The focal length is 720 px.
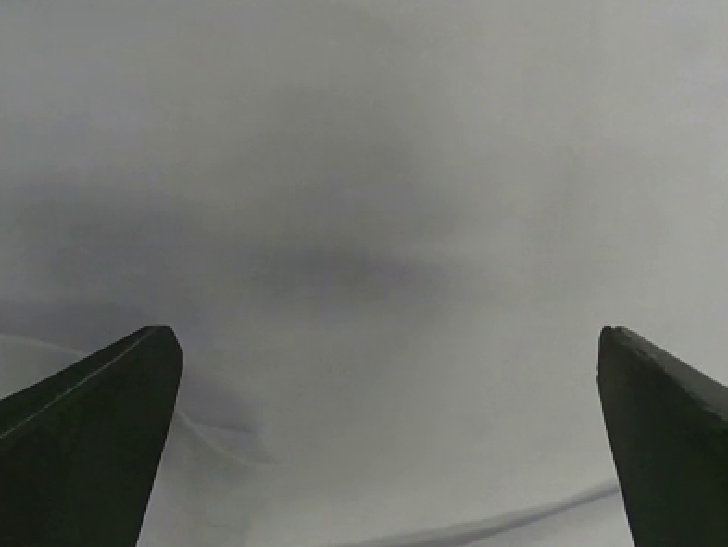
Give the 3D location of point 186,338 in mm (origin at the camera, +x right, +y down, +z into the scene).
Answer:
(-40, 15, 171)

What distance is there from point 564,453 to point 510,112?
4.28 inches

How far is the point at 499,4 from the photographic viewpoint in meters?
0.170

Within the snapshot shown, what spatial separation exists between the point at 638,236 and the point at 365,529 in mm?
114

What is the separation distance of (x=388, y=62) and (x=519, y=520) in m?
0.145

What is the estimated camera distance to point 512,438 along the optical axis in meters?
0.214

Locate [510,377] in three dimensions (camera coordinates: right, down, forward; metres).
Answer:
(0.042, 0.030, 0.207)

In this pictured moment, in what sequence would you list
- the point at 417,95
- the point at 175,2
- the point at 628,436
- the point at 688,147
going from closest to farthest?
the point at 628,436 → the point at 175,2 → the point at 417,95 → the point at 688,147

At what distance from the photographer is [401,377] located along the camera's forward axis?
7.64 inches

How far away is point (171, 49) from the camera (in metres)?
0.150

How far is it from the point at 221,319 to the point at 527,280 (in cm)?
8.3

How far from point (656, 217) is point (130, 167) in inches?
5.75

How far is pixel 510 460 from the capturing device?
21.7 cm

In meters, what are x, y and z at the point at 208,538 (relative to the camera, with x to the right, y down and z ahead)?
(-0.039, 0.066, 0.189)

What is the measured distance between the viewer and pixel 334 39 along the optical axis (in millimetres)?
160

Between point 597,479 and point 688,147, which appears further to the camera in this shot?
point 597,479

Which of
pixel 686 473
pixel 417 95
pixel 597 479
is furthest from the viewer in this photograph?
pixel 597 479

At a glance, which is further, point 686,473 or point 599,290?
point 599,290

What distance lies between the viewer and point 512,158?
0.185 meters

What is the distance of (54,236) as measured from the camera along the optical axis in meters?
0.154

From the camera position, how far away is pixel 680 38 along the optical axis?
19.1cm

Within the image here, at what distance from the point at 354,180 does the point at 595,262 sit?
0.259 feet
